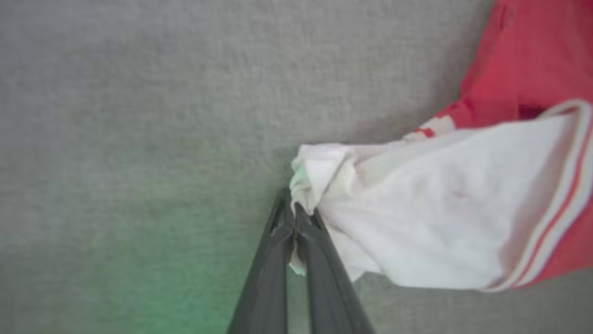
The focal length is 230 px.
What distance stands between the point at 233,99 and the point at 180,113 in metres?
0.022

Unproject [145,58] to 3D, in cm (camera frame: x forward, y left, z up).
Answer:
(9.5, 6.3, 4.3)

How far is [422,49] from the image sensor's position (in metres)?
0.109

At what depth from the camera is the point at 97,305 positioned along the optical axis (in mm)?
86

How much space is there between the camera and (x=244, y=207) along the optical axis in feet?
0.308

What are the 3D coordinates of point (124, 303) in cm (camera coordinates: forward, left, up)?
(8.7, 6.7, -5.7)

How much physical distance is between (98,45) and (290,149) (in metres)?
0.093

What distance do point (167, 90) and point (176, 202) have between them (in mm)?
47

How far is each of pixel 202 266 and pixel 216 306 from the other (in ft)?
0.057

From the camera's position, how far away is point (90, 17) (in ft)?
0.309

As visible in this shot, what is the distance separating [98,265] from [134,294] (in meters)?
0.018

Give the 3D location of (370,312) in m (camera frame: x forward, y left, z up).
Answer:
(0.104, -0.036, -0.071)

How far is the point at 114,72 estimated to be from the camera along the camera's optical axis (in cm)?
9.3

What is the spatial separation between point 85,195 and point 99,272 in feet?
0.101

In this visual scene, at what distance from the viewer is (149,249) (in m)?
0.089

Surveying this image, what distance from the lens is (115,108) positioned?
0.300 ft

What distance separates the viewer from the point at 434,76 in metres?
0.109

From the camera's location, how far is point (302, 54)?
102mm
